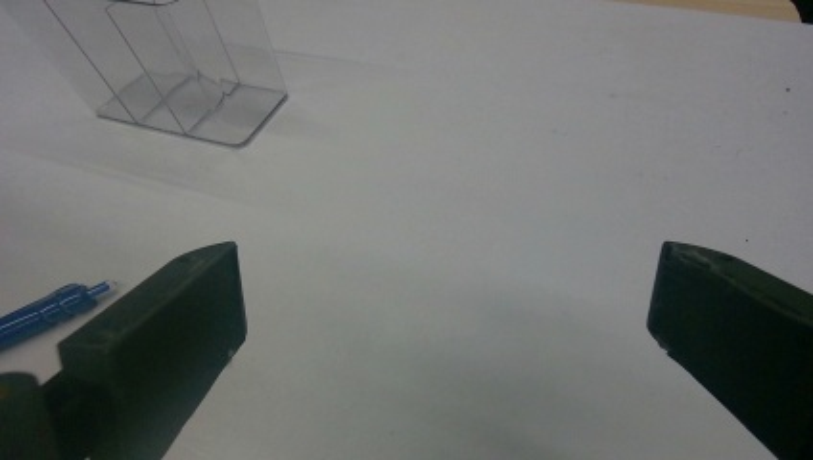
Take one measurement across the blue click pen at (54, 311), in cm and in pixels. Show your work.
Actual span ≈ 1.4 cm
Edges: (46, 295), (60, 322)
Span in the image = sqrt((60 - 46)^2 + (322 - 295)^2) = 30 px
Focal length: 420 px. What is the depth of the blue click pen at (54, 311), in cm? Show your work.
Depth = focal length * actual span / span in the image = 420 * 1.4 / 30 = 19.6 cm
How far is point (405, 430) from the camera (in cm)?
15.3
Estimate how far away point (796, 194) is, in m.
0.204
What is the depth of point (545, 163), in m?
0.228
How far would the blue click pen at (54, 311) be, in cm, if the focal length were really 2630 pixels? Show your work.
Depth = focal length * actual span / span in the image = 2630 * 1.4 / 30 = 122.7 cm
